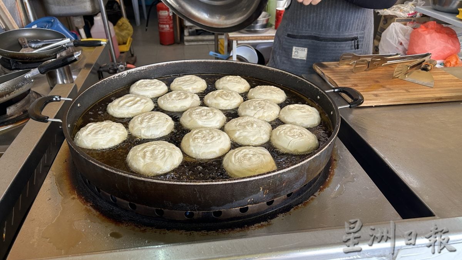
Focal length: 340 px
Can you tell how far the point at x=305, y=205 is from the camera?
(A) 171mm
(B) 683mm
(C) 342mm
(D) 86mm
(B)

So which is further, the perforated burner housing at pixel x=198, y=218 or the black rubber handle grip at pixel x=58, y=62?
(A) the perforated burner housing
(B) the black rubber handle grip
(B)

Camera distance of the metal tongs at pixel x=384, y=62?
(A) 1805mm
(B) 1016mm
(B)

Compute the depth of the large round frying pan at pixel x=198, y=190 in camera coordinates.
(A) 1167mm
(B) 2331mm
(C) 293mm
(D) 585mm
(D)

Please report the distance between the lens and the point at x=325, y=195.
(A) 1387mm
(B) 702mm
(B)

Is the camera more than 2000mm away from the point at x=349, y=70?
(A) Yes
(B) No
(B)

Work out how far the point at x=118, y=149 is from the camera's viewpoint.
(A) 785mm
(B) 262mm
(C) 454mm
(A)

